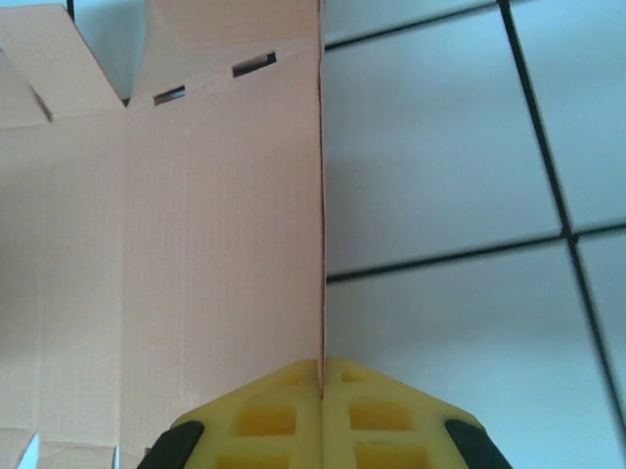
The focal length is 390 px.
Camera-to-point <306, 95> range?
Depth: 6.5 inches.

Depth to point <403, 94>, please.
It's about 6.3 inches away.

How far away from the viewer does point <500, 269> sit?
Maybe 5.7 inches.

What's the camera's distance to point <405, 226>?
Looks like 6.0 inches.

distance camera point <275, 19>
Maybe 6.5 inches.

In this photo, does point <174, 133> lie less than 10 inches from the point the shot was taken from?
yes

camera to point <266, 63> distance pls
It's roughly 6.8 inches from the lens.

